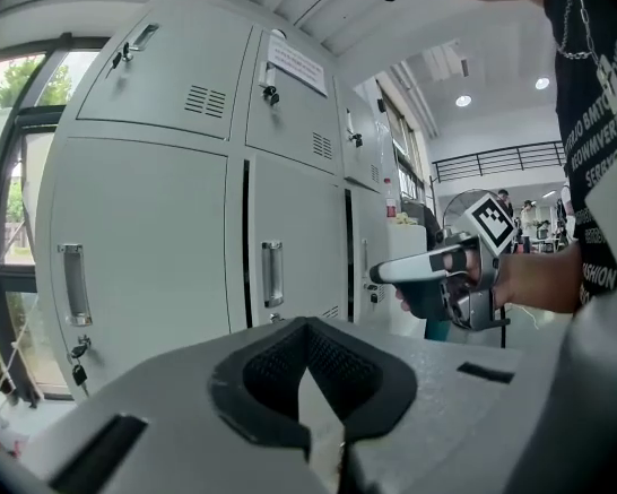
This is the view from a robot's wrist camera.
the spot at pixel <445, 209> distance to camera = 448.5 cm
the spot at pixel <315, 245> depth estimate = 37.2 cm
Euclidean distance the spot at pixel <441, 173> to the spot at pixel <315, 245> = 660.1 cm
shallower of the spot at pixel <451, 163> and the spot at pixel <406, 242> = the spot at pixel <406, 242>
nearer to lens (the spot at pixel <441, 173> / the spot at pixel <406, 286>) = the spot at pixel <406, 286>
